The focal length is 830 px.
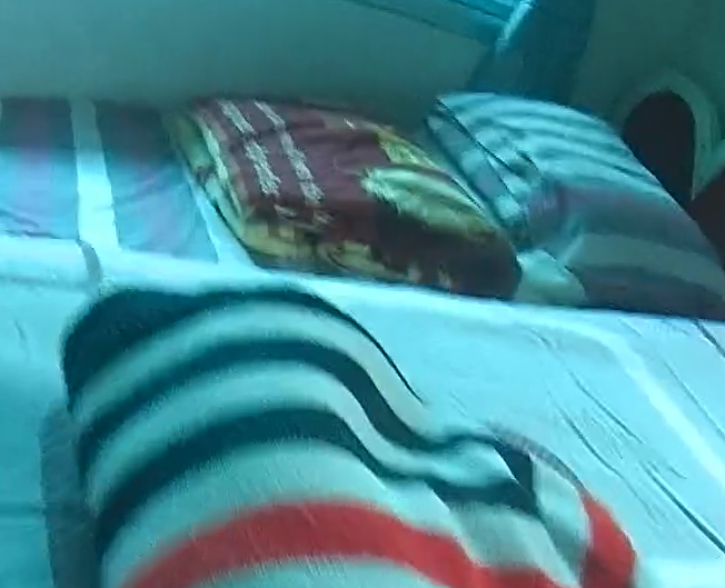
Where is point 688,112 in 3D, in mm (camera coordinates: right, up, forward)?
(852, 513, 2049)

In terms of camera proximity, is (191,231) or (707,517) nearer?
(707,517)

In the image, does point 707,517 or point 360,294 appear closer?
point 707,517

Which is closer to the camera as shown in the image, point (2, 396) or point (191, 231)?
point (2, 396)

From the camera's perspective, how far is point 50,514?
26.7 centimetres

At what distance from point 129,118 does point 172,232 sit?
2.022ft

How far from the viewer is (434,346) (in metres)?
0.488

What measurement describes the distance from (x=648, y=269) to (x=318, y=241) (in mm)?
648

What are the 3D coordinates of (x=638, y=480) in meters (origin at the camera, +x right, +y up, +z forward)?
(0.153, -0.096, 0.431)

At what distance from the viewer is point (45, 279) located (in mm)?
406

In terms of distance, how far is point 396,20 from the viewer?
200.1 cm

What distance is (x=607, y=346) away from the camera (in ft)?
1.909

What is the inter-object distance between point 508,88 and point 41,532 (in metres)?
1.999

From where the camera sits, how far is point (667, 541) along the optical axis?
0.387 meters

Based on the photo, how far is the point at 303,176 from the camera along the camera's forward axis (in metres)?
1.350

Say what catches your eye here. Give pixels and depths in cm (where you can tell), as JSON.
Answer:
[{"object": "striped pillow", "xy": [550, 176], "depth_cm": 157.0}, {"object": "folded dark red blanket", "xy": [349, 188], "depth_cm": 136.3}, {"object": "small knit garment", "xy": [328, 567]}]

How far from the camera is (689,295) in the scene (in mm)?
1552

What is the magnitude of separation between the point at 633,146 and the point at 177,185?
1306 mm
